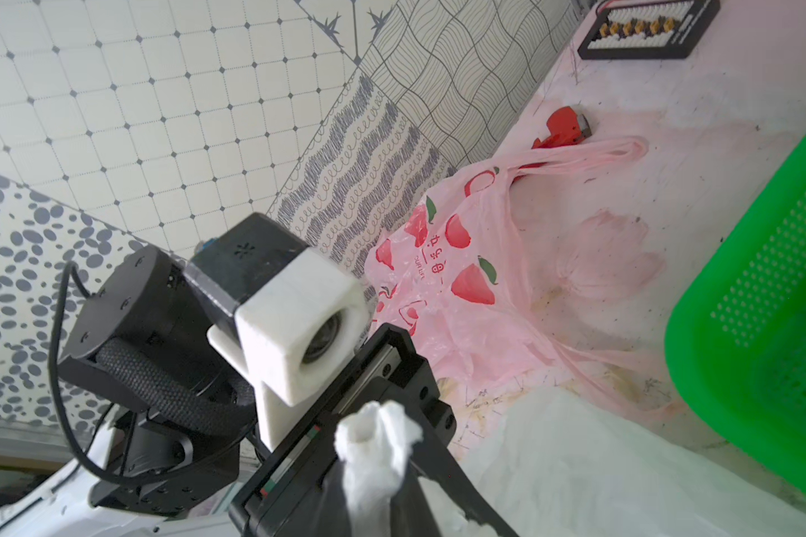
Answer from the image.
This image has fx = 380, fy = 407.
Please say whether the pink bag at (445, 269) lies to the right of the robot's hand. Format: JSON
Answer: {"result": true}
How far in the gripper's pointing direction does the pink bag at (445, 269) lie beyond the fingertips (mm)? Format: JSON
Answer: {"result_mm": 345}
